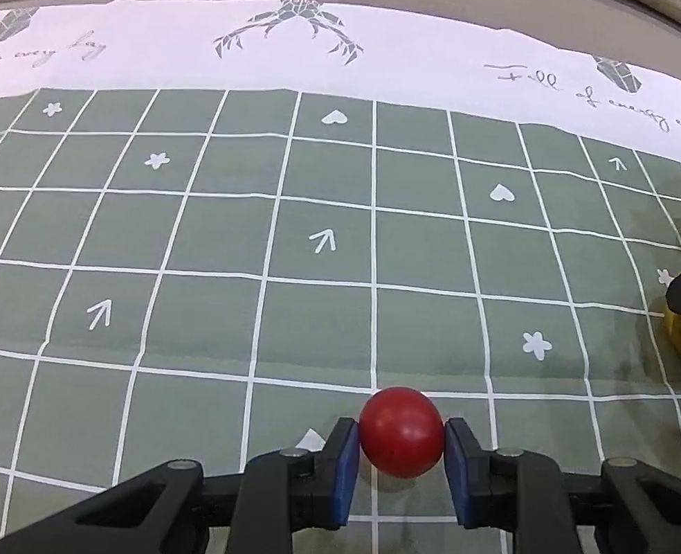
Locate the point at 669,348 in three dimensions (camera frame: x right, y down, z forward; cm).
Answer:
(16.7, 3.5, 22.3)

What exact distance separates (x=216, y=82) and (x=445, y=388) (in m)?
0.249

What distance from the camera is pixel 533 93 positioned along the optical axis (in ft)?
1.163

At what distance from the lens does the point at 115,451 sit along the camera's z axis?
6.92 inches

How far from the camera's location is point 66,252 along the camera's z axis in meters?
0.230

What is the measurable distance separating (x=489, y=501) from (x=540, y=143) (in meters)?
0.276

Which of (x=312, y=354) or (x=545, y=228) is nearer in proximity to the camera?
(x=312, y=354)

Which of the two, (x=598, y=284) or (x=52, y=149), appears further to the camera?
(x=52, y=149)

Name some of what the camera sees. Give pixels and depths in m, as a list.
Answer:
- green checked tablecloth (198, 289): 0.223 m
- small red round fruit (402, 431): 0.143 m
- cloth (267, 47): 0.358 m

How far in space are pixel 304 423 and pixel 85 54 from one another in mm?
337

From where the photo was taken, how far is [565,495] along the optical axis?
7.9 cm

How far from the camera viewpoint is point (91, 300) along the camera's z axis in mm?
215

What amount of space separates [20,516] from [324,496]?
0.141 m

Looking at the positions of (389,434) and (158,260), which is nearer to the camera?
(389,434)

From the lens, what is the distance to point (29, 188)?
0.836 ft

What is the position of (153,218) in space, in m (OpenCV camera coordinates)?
(-0.094, -0.030, 0.246)

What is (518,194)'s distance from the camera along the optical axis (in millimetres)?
281

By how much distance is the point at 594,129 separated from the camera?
0.338 meters
